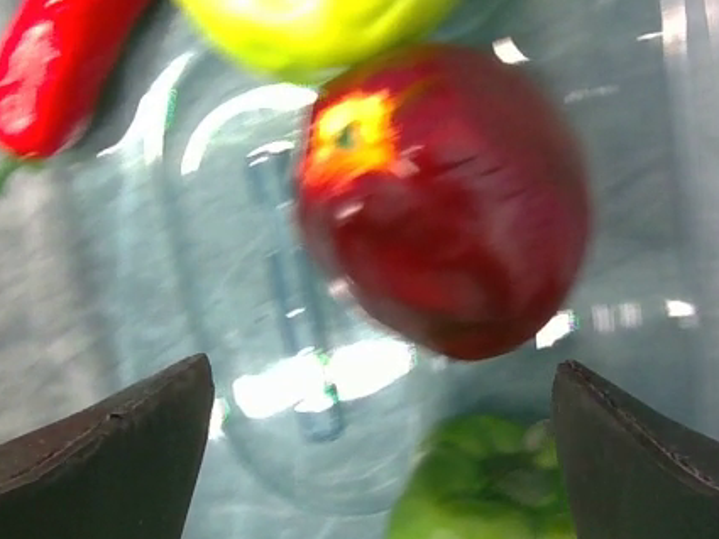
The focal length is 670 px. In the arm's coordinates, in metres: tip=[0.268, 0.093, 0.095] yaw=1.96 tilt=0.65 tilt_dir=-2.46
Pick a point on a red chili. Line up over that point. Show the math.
Red chili: at (66, 36)
Spot straight below the gripper: (395, 349)
Error right in the picture ≈ -0.113 m
Error up in the picture ≈ 0.081 m
Picture right, in the arm's axes = (cos(yaw), sin(yaw)) = (cos(1.96), sin(1.96)) = (-0.379, 0.925)
Picture up, in the arm's axes = (-sin(yaw), cos(yaw)) = (-0.925, -0.379)
Move = error right * picture right + error up * picture up = -0.113 * (-0.379, 0.925) + 0.081 * (-0.925, -0.379) = (-0.032, -0.135) m
Target = tip + move = (0.268, 0.093) + (-0.032, -0.135) = (0.236, -0.042) m
Length of the move = sqrt((-0.032)^2 + (-0.135)^2) = 0.139 m
Lined up before the move (within 0.02 m)? 0.139 >= 0.02, so no
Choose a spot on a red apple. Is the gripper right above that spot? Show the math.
Red apple: at (442, 183)
Spot straight below the gripper: (395, 349)
Error right in the picture ≈ 0.013 m
Error up in the picture ≈ 0.042 m
Picture right, in the arm's axes = (cos(yaw), sin(yaw)) = (cos(1.96), sin(1.96)) = (-0.379, 0.925)
Picture up, in the arm's axes = (-sin(yaw), cos(yaw)) = (-0.925, -0.379)
Move = error right * picture right + error up * picture up = 0.013 * (-0.379, 0.925) + 0.042 * (-0.925, -0.379) = (-0.044, -0.004) m
Target = tip + move = (0.268, 0.093) + (-0.044, -0.004) = (0.224, 0.089) m
Length of the move = sqrt((-0.044)^2 + (-0.004)^2) = 0.044 m
Lined up (within 0.02 m)? 0.044 >= 0.02, so no
